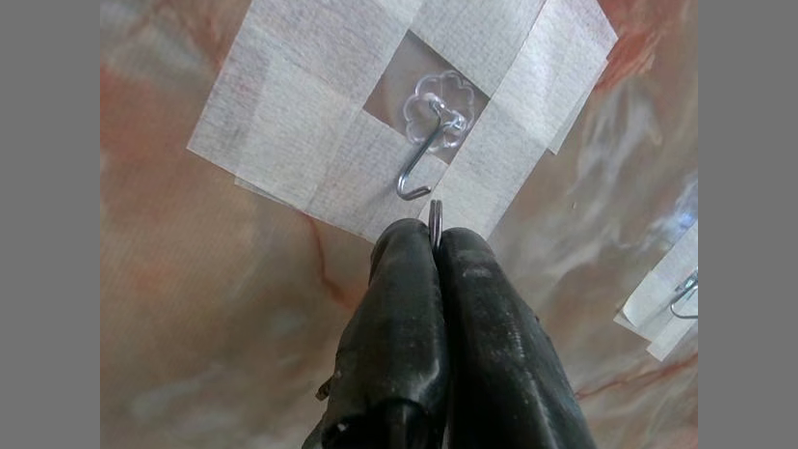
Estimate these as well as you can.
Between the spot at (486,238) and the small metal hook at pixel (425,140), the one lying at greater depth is the spot at (486,238).
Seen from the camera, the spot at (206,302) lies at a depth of 106 mm.
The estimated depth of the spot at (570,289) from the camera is 180 mm.
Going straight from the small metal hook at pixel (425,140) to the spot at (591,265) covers 112 mm.
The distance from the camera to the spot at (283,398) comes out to 133 mm.
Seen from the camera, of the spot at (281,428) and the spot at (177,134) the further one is the spot at (281,428).
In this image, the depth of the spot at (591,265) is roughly 179 mm.
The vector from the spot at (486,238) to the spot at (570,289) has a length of 66 mm.
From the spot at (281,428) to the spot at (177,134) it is 107 mm.
